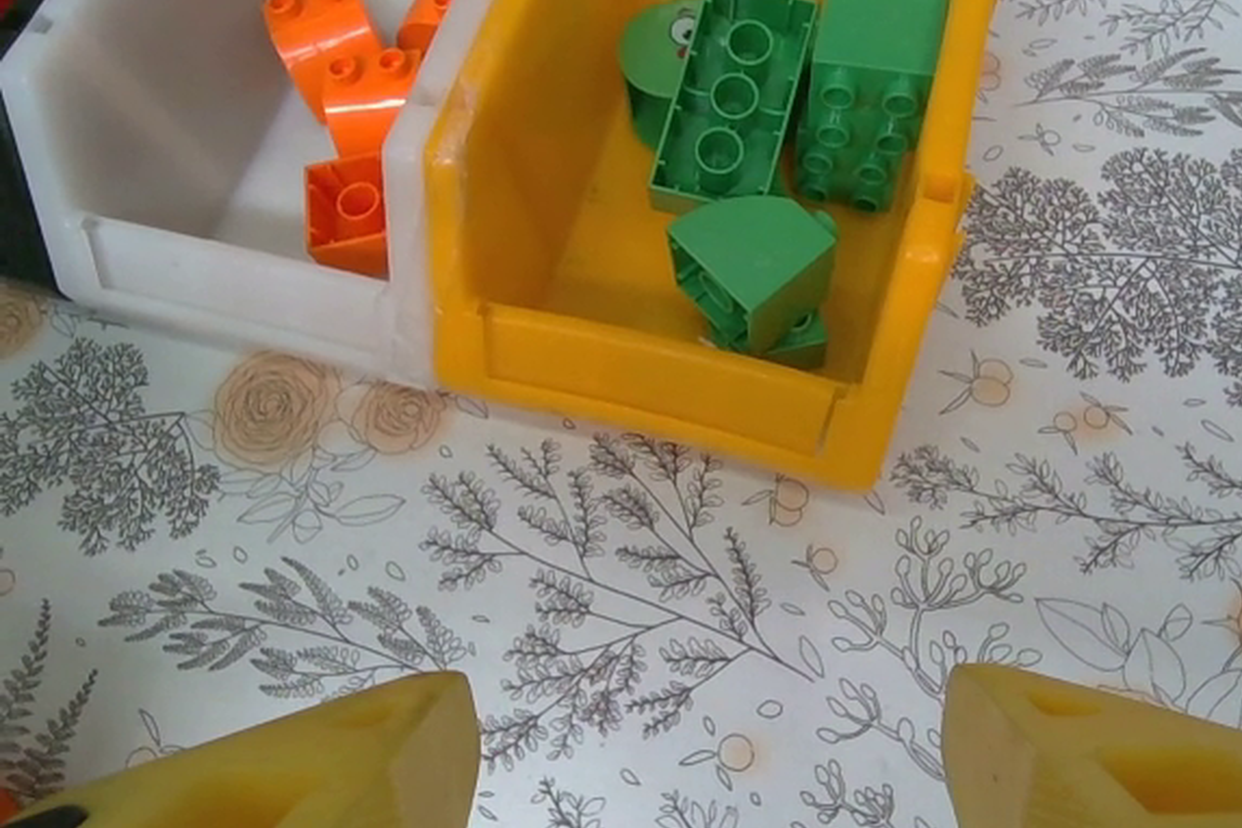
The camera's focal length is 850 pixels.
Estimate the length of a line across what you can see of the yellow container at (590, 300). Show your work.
True span ≈ 12.2 cm
Opposite edges: (454, 90), (970, 184)
Span in the image = √((970 − 454)² + (184 − 90)²) = 524 px
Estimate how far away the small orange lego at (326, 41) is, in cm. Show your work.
True span ≈ 3.2 cm
Opposite edges: (283, 63), (369, 21)
Span in the image = √((369 − 283)² + (63 − 21)²) = 96 px
Distance = focal length × true span ÷ span in the image = 850 × 3.2 ÷ 96 = 28.3 cm
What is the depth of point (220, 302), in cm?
23.5
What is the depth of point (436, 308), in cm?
21.3
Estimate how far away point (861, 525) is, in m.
0.236
